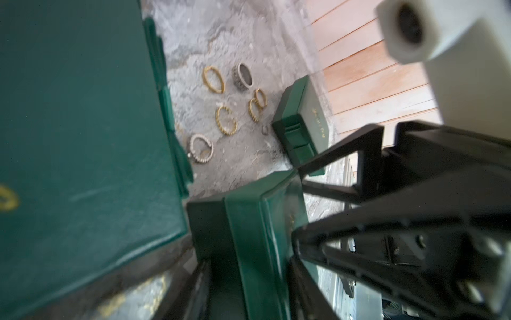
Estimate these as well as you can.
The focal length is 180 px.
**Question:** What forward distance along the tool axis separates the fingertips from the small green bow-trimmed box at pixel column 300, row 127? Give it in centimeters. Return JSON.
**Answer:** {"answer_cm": 11.1}

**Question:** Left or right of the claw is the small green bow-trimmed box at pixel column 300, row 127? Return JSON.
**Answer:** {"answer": "right"}

